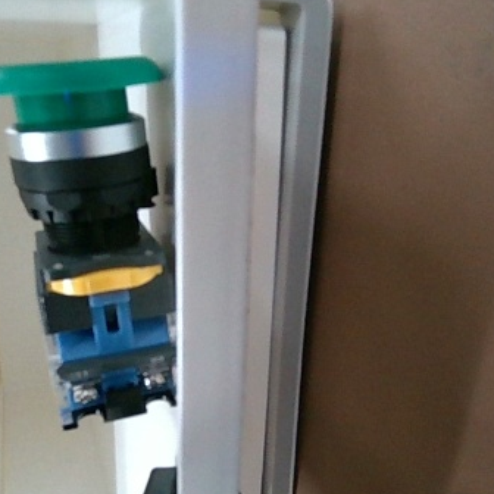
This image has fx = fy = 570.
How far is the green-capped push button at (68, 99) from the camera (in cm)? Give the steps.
Physical size ≈ 1.2 cm
Edge pixels: (66, 63), (70, 129)
Size in the image = √((70 - 66)² + (129 - 63)²) = 66 px
Distance = focal length · physical size / size in the image = 570 · 1.2 / 66 = 10.4 cm
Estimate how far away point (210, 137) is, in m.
0.090
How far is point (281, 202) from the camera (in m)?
0.238
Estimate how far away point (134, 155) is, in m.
0.117
